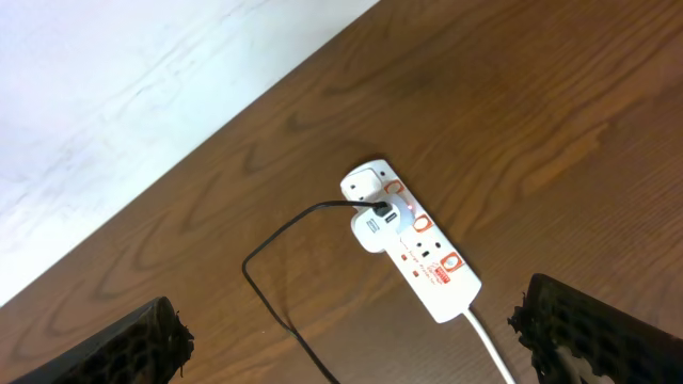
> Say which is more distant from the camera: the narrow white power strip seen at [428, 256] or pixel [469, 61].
Pixel [469, 61].
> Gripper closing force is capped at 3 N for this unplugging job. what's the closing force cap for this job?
3 N
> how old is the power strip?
can't tell from the photo
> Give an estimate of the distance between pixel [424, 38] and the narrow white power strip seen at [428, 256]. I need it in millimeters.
Roughly 312 millimeters.
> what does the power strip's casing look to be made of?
It looks like white plastic.
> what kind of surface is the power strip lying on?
It's on a brown surface with a wood-grain pattern.
